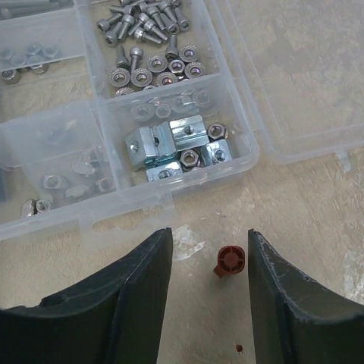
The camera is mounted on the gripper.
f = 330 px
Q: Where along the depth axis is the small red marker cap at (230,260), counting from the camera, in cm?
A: 16.6cm
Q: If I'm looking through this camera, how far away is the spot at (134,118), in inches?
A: 6.7in
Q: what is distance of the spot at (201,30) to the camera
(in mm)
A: 194mm
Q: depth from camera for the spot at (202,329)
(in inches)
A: 6.4in
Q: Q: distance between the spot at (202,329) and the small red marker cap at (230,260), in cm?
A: 3.7cm
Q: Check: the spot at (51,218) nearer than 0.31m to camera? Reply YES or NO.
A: YES
